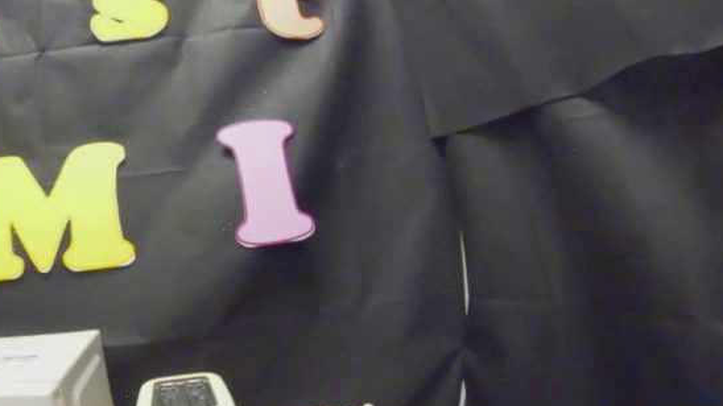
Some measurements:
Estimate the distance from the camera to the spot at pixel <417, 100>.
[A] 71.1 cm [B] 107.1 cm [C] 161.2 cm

B

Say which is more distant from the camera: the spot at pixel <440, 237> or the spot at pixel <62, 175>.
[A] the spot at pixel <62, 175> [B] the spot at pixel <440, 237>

B

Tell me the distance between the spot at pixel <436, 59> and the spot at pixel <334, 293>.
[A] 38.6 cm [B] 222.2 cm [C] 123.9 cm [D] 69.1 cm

D

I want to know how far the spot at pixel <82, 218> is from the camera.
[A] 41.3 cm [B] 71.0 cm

B

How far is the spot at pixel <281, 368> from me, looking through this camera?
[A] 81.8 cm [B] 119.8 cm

A

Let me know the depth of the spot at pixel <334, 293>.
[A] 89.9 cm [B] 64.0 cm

A

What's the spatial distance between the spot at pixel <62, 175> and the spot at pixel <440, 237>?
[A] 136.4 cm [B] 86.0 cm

B

